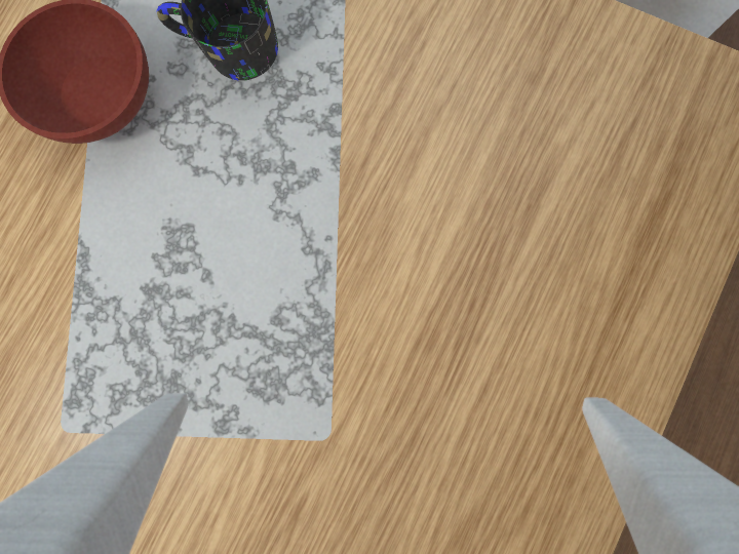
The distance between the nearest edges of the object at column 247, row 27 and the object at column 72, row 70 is 0.024 m.
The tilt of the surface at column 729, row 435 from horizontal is 90 deg.
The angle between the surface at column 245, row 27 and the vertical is 90 deg.
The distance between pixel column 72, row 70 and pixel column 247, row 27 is 0.174 m.
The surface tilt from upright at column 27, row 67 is 25 deg.
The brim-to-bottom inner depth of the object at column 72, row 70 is 0.045 m.
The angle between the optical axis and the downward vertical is 7 deg.
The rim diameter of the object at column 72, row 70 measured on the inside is 0.120 m.
